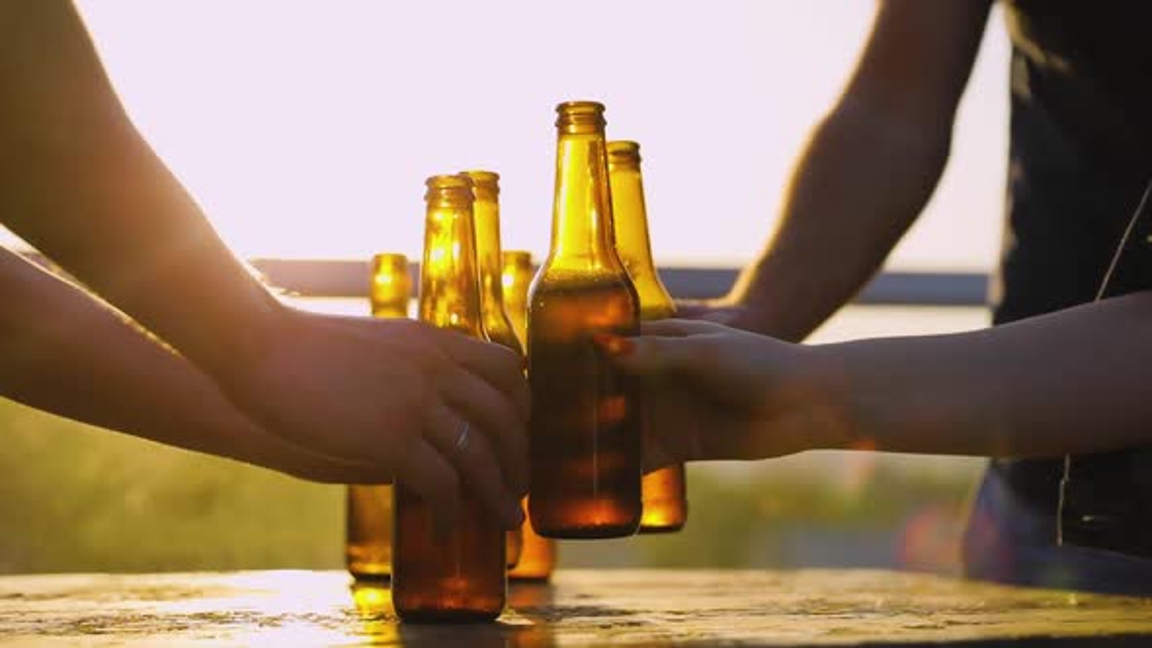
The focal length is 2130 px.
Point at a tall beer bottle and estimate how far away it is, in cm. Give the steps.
Pixel: (475, 535)
Endpoints: (448, 621), (452, 176)
Size in the image = sqrt((452 - 448)^2 + (621 - 176)^2) = 445 px
Real size: about 23.0 cm
Depth = focal length * real size / size in the image = 2130 * 23.0 / 445 = 110.1 cm
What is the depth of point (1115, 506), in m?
1.202
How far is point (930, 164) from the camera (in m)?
1.529
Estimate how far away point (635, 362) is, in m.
1.092
